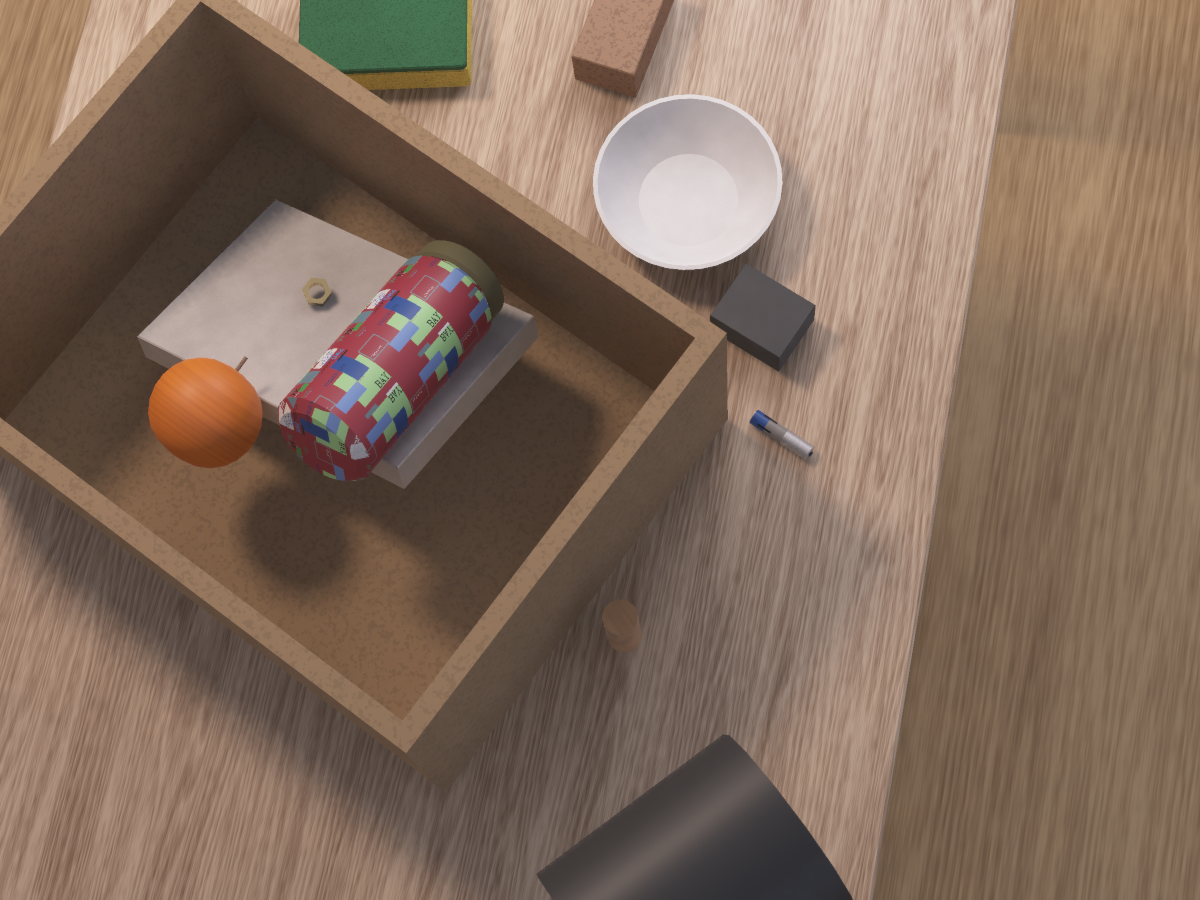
Along the viewing direction, how far away is the cylinder at 622,625 in cm? Round it. Spell it out. One hundred thirty-two centimetres.
depth from camera for pixel 1196,197
Measure in cm. Round it. Spell it out. Two hundred fifteen centimetres.
i need the depth for pixel 224,537
Measure in cm. Round it. Spell it out. One hundred forty-one centimetres.
Please report the distance between the lens and the block at 763,317. Measure in cm. Round it. Spell it out. One hundred forty centimetres.
